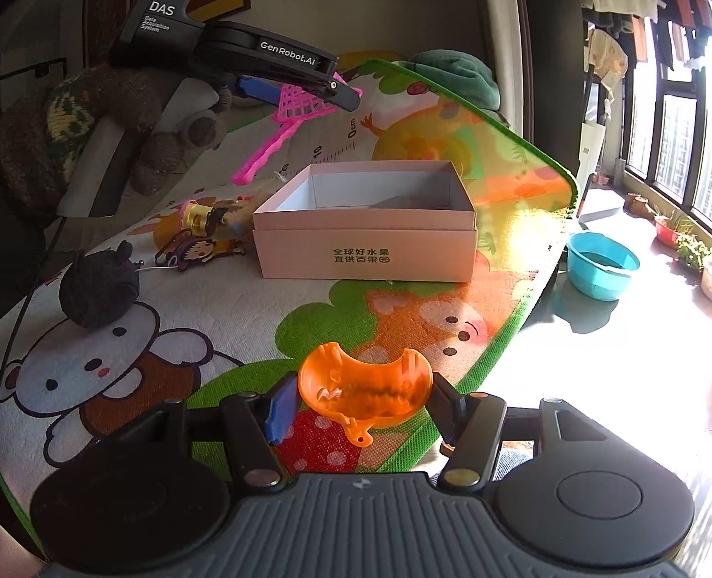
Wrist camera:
For this photo, is the yellow-pink toy at (x=198, y=214) or the black plush toy at (x=99, y=287) closer to the camera?
The black plush toy.
Need the closer of the strainer at (x=294, y=106) and the doll keychain at (x=198, y=251) to the camera.
The strainer.
Is the distance from the camera to the orange plastic mould at (x=362, y=387) smaller than the distance from the camera to the cartoon play mat at (x=221, y=309)? Return a boolean.
True
Depth to the blue basin at (x=600, y=268), please. (in cm)
101.8 centimeters.
Determine whether the pink cardboard box at (x=371, y=227) is located at a distance greater than 10 centimeters from the camera. Return a boolean.
True
Which one is less deep in the scene, pixel (x=147, y=308) or pixel (x=357, y=342)?
Pixel (x=357, y=342).
